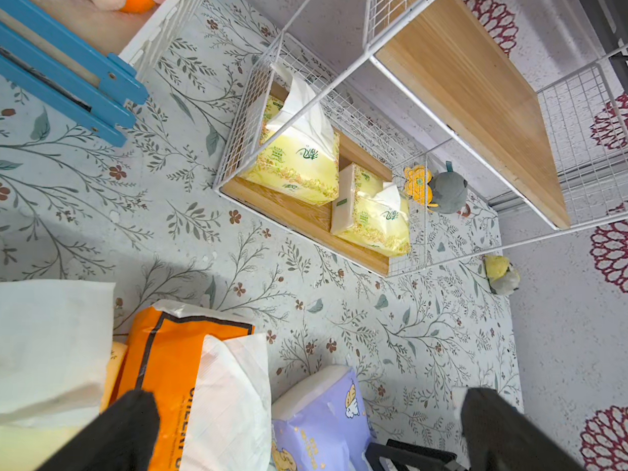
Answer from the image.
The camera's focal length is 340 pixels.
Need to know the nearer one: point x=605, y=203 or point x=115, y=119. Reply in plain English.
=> Comparing point x=605, y=203 and point x=115, y=119, the smaller distance from the camera belongs to point x=115, y=119.
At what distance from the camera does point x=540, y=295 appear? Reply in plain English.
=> Point x=540, y=295 appears at a camera distance of 32.8 in.
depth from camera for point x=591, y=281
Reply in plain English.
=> In this image, the depth of point x=591, y=281 is roughly 29.9 in.
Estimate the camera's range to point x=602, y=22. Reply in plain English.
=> Along the camera's viewing axis, point x=602, y=22 is 16.1 in out.
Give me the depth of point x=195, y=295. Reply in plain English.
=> From the lens, point x=195, y=295 is about 13.7 in away.
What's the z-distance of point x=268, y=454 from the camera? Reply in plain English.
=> The camera's distance to point x=268, y=454 comes out to 11.0 in.
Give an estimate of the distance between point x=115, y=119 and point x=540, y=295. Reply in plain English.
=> distance from point x=115, y=119 to point x=540, y=295 is roughly 36.7 in
